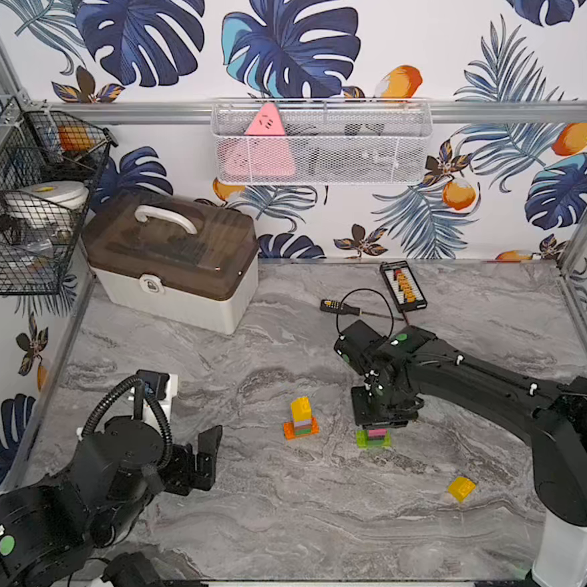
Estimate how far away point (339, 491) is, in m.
0.883
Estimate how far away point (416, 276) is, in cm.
120.0
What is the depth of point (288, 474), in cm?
89.9
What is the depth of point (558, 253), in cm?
125.4
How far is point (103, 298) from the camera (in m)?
1.138
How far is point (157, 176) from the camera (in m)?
1.092
